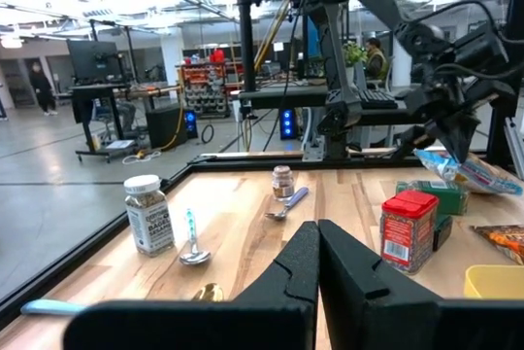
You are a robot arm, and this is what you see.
**If the light-blue handle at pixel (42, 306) were slid sideways to the farther side edge of the photo, which edge would it reach, left or right?
(a) left
(b) right**
b

**Bucketing x into two bins where bin 0 is the right half, which does the light-blue handle fall in, column 1 or column 0?
(a) column 0
(b) column 1**
b

